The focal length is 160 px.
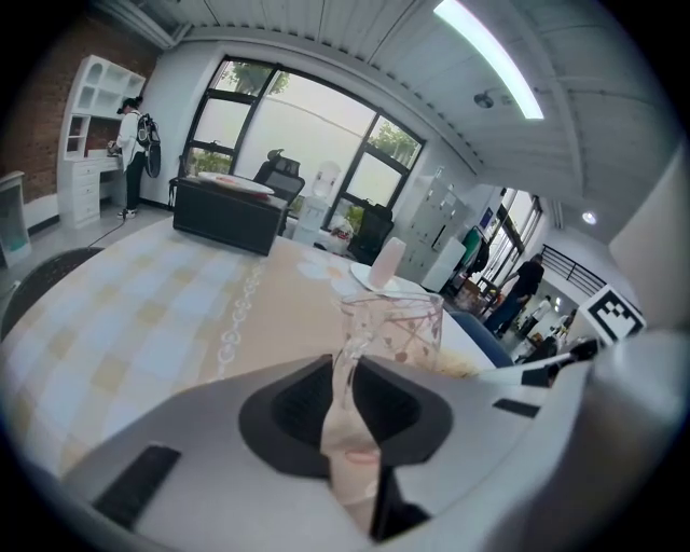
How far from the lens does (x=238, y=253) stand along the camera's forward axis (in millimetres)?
264

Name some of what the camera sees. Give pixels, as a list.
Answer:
- handle [343,381]
- cup [396,328]

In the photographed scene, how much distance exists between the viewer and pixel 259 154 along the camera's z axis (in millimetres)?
1852

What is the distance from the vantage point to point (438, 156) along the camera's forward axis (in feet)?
6.530

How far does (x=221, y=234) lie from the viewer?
25.6 centimetres

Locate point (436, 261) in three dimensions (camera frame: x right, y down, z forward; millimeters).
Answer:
(1538, -227, 2429)

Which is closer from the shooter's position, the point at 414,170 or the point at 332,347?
the point at 332,347

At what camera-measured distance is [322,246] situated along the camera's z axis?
7.435ft

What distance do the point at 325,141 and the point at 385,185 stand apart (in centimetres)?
115.3

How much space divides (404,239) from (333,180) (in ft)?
4.060

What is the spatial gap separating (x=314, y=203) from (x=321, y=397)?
2051 mm

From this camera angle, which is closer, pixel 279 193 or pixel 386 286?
pixel 386 286

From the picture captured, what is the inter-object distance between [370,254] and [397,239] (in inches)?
71.98

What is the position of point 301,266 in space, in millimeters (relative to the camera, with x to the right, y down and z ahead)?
(-83, -17, 327)

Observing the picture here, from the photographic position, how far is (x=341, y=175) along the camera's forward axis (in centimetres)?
221.6

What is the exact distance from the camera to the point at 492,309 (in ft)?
8.688

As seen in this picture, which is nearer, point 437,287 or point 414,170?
point 414,170

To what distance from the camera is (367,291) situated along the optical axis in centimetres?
36.1
